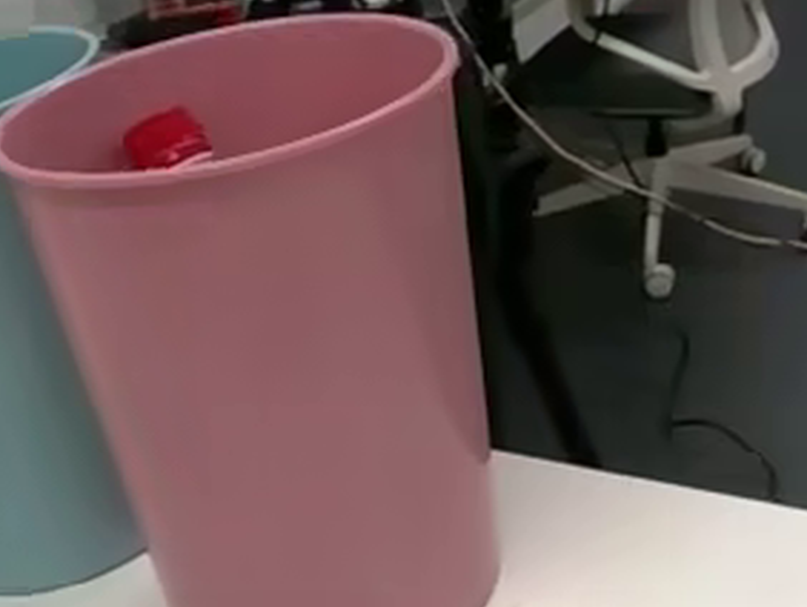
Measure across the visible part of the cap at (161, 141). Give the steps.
Physical span ≈ 3.3 cm
Endpoints: (123, 151), (201, 131)
Span in the image = √((201 − 123)² + (151 − 131)²) = 81 px
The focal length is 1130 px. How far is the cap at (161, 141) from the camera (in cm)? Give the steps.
Distance from the camera = focal length × physical span / span in the image = 1130 × 3.3 / 81 = 46.0 cm
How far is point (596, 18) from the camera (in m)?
2.450
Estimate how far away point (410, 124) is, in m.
0.344
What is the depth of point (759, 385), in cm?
200.2
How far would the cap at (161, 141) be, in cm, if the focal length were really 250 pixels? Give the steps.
Distance from the camera = focal length × physical span / span in the image = 250 × 3.3 / 81 = 10.2 cm
